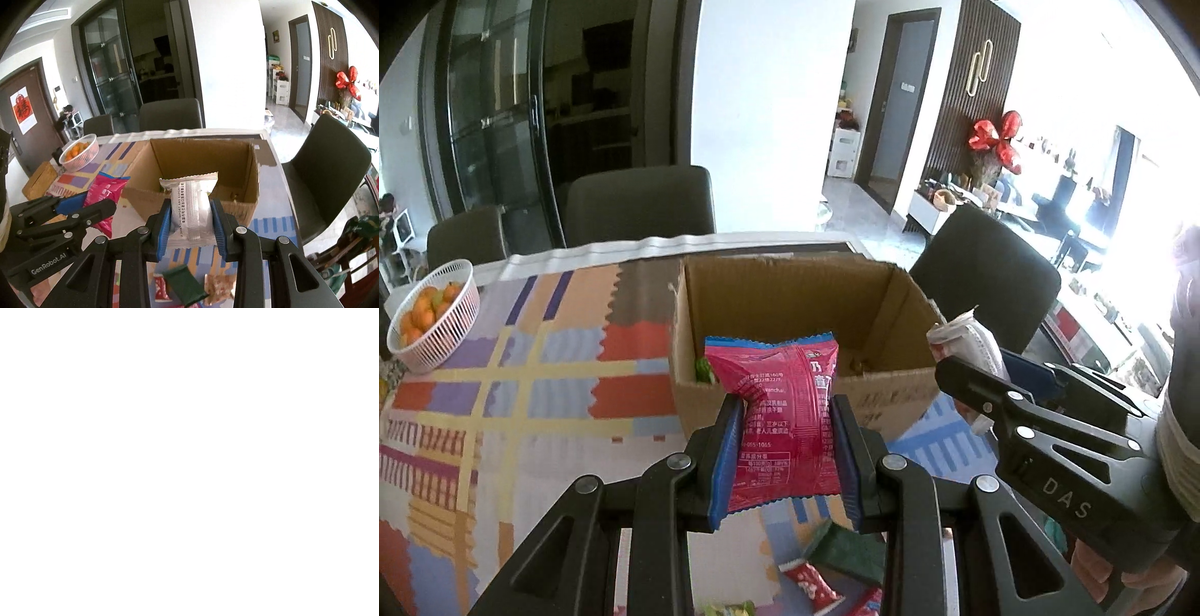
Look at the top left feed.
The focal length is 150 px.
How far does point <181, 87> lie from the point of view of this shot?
Point <181, 87> sits about 146.3 centimeters away.
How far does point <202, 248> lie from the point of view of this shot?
Point <202, 248> sits about 26.6 centimeters away.
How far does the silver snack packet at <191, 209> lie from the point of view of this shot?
The silver snack packet at <191, 209> sits about 9.9 centimeters away.
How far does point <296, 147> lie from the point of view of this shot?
Point <296, 147> sits about 158.6 centimeters away.
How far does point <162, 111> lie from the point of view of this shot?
Point <162, 111> sits about 76.2 centimeters away.
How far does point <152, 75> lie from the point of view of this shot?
Point <152, 75> sits about 308.4 centimeters away.
